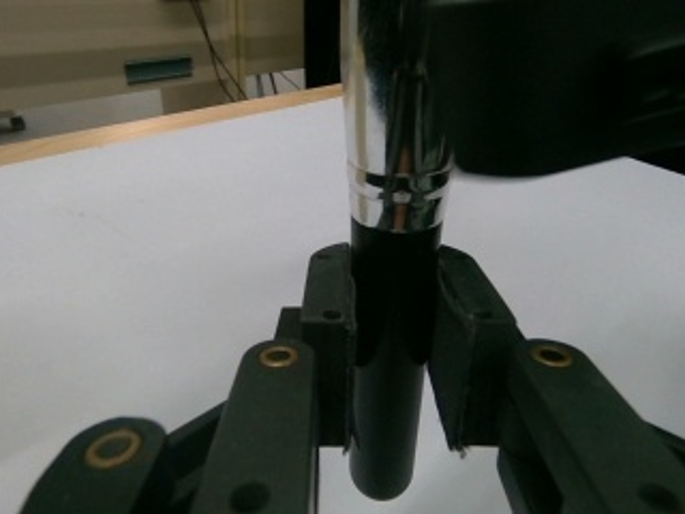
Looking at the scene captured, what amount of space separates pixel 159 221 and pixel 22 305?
0.303 ft

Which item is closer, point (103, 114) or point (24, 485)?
point (24, 485)

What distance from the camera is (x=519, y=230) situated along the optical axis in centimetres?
32.2

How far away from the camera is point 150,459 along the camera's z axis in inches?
2.19

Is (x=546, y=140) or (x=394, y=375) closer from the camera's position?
(x=546, y=140)

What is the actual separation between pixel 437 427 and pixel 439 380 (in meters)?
0.11

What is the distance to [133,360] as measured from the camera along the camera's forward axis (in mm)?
202

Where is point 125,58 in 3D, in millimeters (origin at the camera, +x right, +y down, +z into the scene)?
(-619, -565, 1315)

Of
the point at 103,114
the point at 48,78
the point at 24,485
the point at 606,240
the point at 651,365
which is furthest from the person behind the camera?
the point at 103,114

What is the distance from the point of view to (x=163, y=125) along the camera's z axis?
0.48 m

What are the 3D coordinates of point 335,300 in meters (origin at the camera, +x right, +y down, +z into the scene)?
(-0.001, 0.008, 0.081)

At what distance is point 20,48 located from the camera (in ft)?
3.75

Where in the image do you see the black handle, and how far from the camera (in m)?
[390,354], 0.093 m

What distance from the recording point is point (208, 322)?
8.85 inches

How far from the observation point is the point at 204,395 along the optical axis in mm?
191

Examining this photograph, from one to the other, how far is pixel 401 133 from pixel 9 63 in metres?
1.44

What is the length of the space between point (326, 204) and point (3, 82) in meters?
1.25

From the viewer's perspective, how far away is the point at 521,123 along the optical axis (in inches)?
2.39
